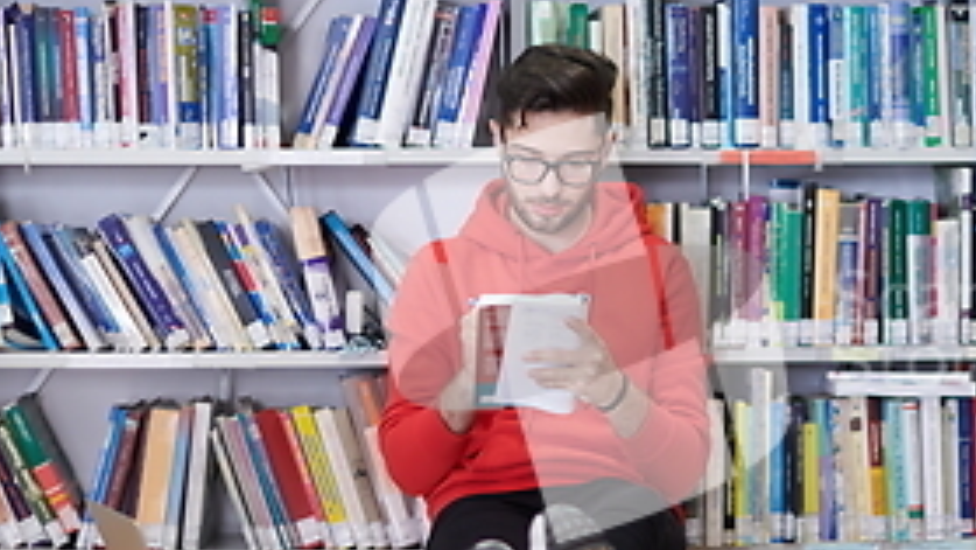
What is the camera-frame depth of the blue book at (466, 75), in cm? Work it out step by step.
Opposite edges: (472, 3), (456, 149)
Physical span across the line of sight ≈ 29.8 cm
Apparent span = √((472 - 456)² + (149 - 3)²) = 147 px
Focal length ≈ 1890 px
Distance = focal length × physical span / apparent span = 1890 × 29.8 / 147 = 383.1 cm
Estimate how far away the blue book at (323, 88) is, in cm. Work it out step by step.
Opposite edges: (344, 15), (300, 148)
Physical span across the line of sight ≈ 28.4 cm
Apparent span = √((344 - 300)² + (148 - 15)²) = 140 px
Distance = focal length × physical span / apparent span = 1890 × 28.4 / 140 = 383.4 cm
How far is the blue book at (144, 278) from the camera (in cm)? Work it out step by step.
Opposite edges: (103, 218), (181, 349)
Physical span across the line of sight ≈ 30.8 cm
Apparent span = √((181 - 103)² + (349 - 218)²) = 152 px
Distance = focal length × physical span / apparent span = 1890 × 30.8 / 152 = 383.0 cm
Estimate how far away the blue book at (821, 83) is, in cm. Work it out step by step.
Opposite edges: (819, 4), (820, 145)
Physical span across the line of sight ≈ 29.0 cm
Apparent span = √((820 - 819)² + (145 - 4)²) = 141 px
Distance = focal length × physical span / apparent span = 1890 × 29.0 / 141 = 388.7 cm
